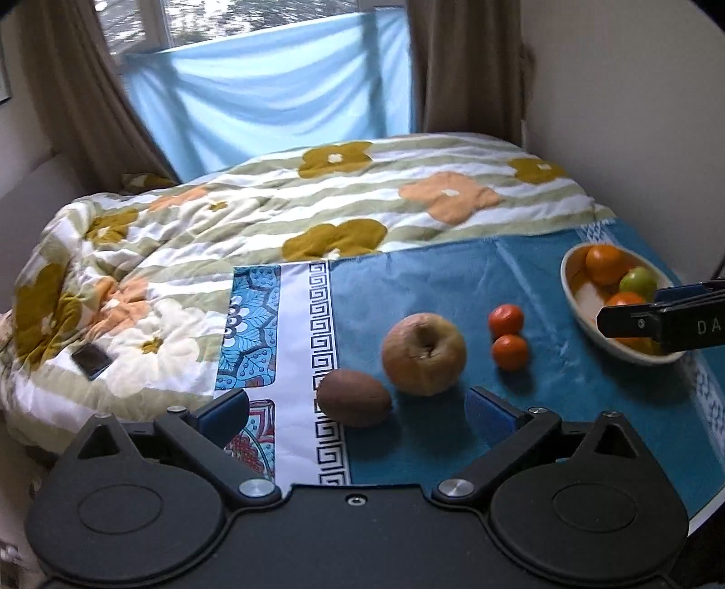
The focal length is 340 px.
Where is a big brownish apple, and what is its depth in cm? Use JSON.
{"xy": [424, 348], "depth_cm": 26.9}
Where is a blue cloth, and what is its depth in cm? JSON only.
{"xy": [222, 103], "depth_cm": 124.9}
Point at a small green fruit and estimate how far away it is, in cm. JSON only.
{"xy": [640, 281], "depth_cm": 29.6}
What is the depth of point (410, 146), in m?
1.143
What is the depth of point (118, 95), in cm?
98.8
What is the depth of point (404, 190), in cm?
93.4
